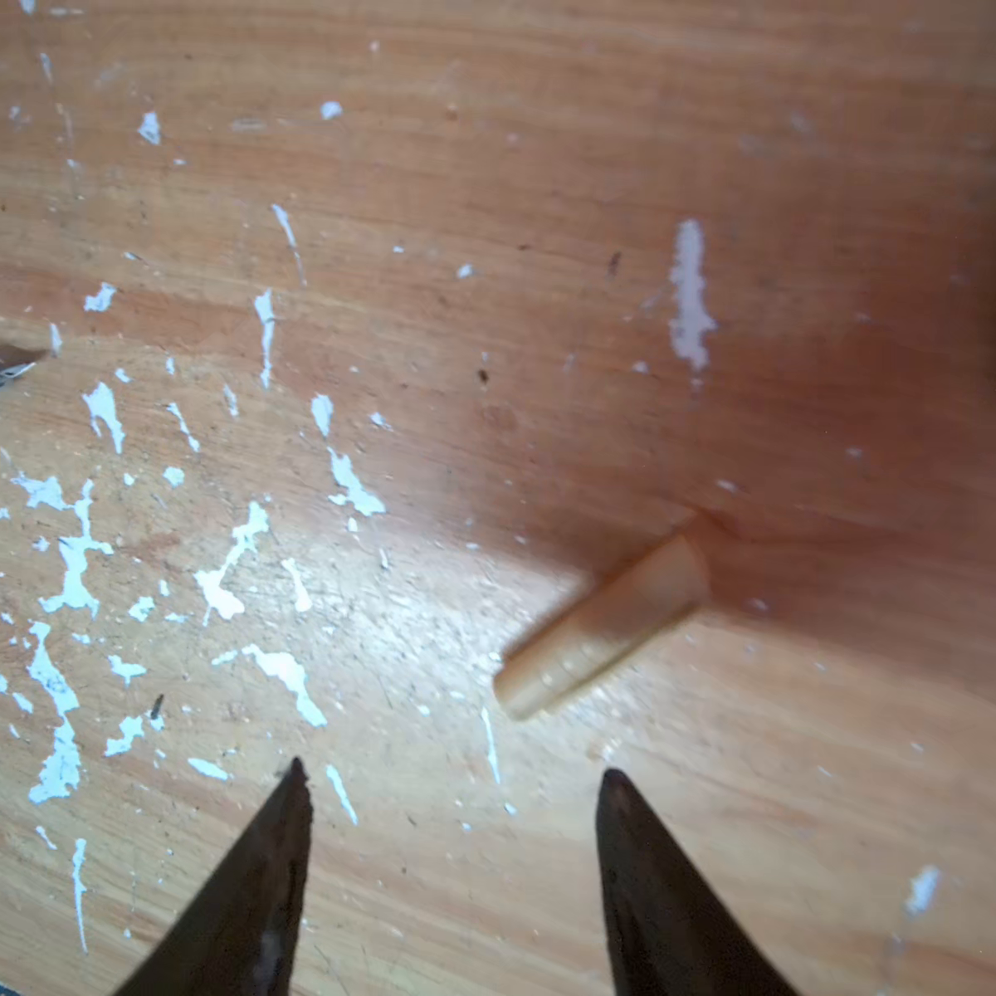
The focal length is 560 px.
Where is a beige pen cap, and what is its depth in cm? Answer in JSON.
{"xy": [607, 629], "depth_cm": 12.8}
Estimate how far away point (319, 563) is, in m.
0.15
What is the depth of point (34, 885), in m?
0.22
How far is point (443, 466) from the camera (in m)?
0.14
